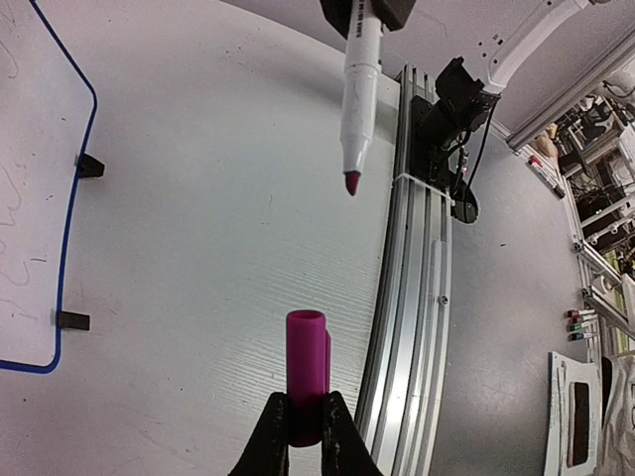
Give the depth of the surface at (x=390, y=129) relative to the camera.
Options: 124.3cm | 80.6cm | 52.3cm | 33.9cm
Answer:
52.3cm
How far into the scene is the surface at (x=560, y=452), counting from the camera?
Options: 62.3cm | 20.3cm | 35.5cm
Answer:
35.5cm
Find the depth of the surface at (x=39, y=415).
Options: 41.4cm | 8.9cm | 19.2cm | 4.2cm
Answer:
19.2cm
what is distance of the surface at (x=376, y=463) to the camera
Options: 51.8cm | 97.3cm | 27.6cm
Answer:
27.6cm
